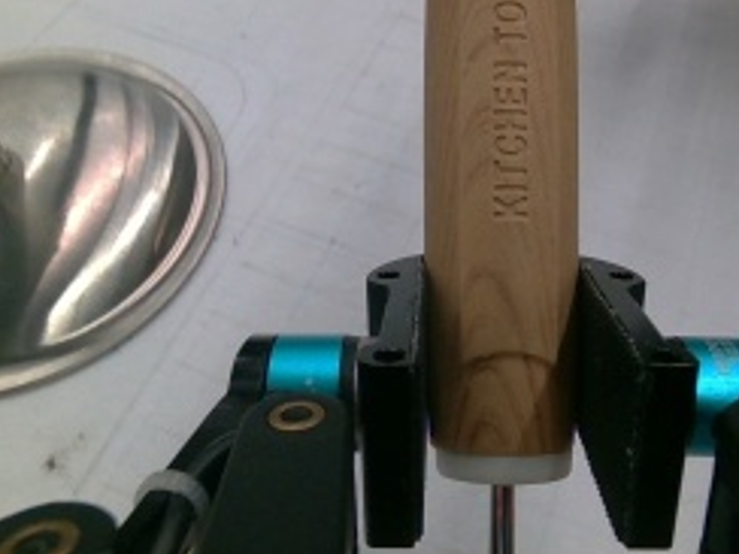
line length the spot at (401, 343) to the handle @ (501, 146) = 3 centimetres.
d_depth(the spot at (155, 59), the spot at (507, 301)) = 20 centimetres.
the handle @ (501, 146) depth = 8 centimetres.
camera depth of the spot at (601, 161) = 25 centimetres.
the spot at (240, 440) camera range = 7 centimetres.
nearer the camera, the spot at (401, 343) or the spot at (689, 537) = The spot at (401, 343).
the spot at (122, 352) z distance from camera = 21 centimetres.
